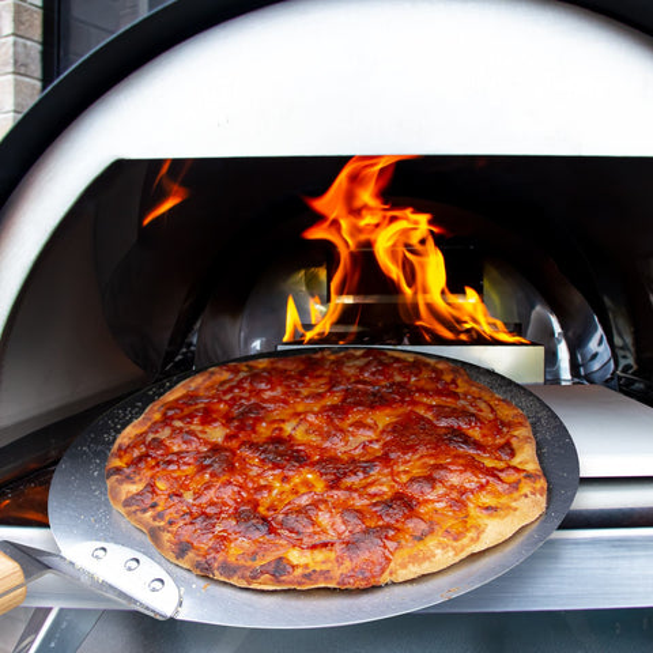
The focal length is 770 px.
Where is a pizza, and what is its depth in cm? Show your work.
Location: (327, 471)
Endpoints: (106, 475), (539, 467)
Span in pixels = √((539 - 106)² + (475 - 467)²) = 433 px
Actual span ≈ 28.0 cm
Depth = focal length · actual span / span in pixels = 770 · 28.0 / 433 = 49.8 cm
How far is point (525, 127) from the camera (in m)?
0.463
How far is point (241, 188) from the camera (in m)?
0.721
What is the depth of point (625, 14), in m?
0.458
